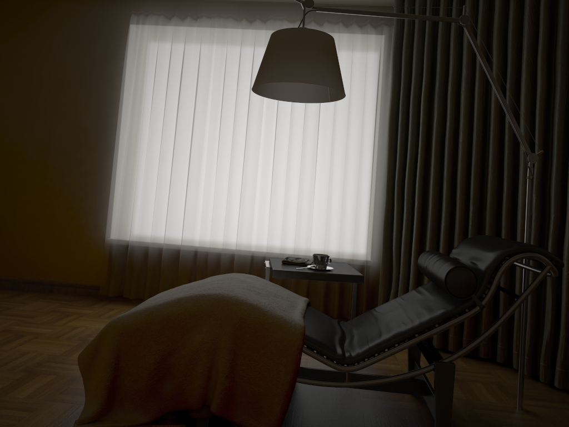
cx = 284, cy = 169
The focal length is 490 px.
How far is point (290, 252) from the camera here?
3.76 m

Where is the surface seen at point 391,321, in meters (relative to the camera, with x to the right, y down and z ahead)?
(0.45, 0.64, 2.08)

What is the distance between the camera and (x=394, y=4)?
3664 mm

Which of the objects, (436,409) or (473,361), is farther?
(473,361)

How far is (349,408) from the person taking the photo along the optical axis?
2.17 meters

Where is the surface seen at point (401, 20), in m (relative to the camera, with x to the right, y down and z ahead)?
(0.87, -1.11, 3.64)

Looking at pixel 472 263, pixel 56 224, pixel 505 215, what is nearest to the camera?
pixel 472 263

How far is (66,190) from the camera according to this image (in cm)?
401

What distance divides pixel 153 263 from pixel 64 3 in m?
2.30

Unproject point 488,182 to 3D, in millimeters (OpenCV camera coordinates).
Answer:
(1269, 79, 3051)

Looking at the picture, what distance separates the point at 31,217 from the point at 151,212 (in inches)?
40.9

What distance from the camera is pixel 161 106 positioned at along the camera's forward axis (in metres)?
3.91

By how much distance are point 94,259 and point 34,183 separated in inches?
32.0

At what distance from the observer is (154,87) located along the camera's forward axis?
390 cm

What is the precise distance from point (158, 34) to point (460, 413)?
3315 mm

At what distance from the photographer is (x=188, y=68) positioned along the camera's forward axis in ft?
12.8

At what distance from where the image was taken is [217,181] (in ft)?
12.5

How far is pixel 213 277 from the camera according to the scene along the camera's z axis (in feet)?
7.93

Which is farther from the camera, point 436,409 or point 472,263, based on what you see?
point 472,263

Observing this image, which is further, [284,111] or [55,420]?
[284,111]

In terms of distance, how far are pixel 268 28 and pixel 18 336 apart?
271 cm

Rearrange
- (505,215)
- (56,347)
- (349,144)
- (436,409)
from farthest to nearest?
(349,144), (505,215), (56,347), (436,409)

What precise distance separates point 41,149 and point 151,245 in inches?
49.6
